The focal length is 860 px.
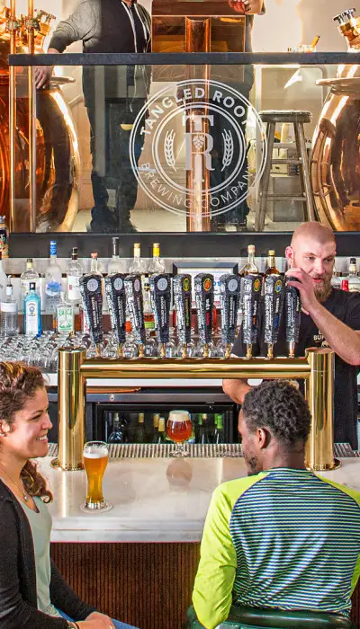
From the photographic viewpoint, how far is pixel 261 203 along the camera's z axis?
4941mm

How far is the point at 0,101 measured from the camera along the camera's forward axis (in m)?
6.20

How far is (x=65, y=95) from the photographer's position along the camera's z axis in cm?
488

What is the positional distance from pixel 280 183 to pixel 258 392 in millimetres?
3016

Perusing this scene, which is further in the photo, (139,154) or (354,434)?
(139,154)

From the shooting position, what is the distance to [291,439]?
1.98m

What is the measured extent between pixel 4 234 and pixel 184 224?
1034mm

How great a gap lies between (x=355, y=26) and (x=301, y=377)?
3.17 m

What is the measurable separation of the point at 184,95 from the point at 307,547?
357 centimetres

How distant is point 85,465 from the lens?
234 cm

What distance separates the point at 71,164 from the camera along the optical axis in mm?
4945

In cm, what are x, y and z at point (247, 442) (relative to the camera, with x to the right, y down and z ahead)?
(16, 30, 204)

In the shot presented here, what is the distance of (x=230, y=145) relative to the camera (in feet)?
16.1

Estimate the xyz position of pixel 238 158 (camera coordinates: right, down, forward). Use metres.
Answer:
(0.34, -0.89, 4.92)

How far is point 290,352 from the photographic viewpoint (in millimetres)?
2689

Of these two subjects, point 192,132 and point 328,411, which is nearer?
point 328,411

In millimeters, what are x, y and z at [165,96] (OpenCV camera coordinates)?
(-84, -1237, 4898)

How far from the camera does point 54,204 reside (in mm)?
4957

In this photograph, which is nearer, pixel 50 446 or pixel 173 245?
pixel 50 446

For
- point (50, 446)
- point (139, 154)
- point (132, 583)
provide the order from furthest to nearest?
point (139, 154), point (50, 446), point (132, 583)

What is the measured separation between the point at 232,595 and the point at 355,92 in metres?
3.64

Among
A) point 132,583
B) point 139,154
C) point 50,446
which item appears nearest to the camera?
point 132,583

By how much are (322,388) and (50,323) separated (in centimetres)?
258
